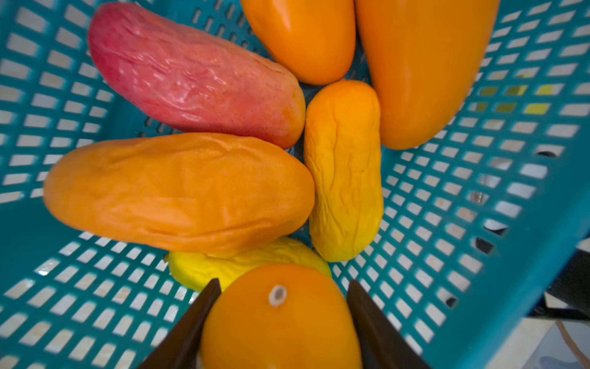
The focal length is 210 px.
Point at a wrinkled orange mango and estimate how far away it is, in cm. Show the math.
Pixel: (343, 144)
Opposite edges: (340, 81), (347, 260)
Size in the image = sqrt((347 - 340)**2 + (260 - 81)**2) = 179 px
True size ~ 10.3 cm
Depth = focal length * true size / size in the image = 210 * 10.3 / 179 = 12.1 cm
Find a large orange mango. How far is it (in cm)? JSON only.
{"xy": [212, 194], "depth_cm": 9.0}
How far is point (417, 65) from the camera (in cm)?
11.0
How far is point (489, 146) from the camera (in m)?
0.117
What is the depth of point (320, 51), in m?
0.111
